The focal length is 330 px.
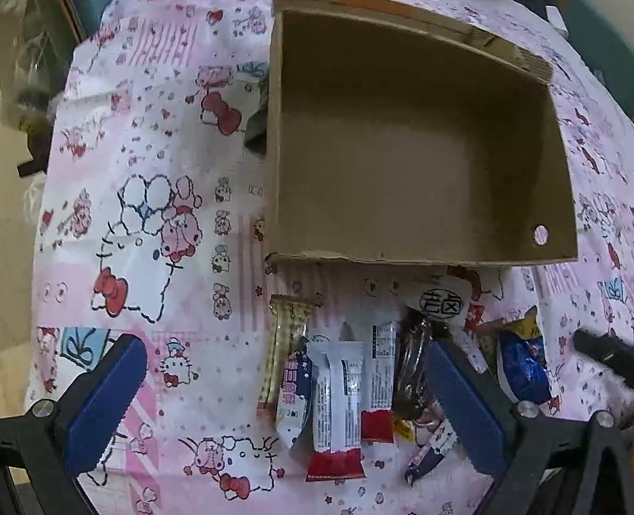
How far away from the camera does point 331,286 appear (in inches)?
11.00

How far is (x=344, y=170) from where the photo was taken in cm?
29.5

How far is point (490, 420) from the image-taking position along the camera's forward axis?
0.068m

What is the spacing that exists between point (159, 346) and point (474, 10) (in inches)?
37.54

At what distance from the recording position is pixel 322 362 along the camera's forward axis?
230mm

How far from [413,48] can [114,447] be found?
409 mm

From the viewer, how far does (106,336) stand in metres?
0.217

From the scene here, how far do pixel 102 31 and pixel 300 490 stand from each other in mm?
585

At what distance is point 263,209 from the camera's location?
0.947ft

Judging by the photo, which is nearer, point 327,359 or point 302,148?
point 327,359

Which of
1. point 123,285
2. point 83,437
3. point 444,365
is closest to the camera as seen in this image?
point 83,437

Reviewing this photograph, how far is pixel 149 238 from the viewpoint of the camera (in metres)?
0.255

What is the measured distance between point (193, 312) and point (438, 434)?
0.730 feet

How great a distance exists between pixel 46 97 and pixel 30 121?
0.072 m

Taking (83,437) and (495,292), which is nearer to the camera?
(83,437)

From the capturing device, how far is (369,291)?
28.6 centimetres

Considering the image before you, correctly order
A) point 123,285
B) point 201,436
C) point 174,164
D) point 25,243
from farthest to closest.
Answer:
point 25,243 → point 174,164 → point 123,285 → point 201,436

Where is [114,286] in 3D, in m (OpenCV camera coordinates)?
(-0.166, 0.026, 0.233)

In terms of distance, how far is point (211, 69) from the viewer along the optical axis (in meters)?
0.337

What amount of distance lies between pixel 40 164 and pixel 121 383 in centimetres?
65.7

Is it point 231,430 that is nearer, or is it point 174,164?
point 231,430

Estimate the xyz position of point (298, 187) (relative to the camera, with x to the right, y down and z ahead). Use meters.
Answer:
(-0.016, -0.062, 0.285)

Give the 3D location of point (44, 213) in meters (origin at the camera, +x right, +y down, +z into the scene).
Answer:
(-0.296, -0.046, 0.265)
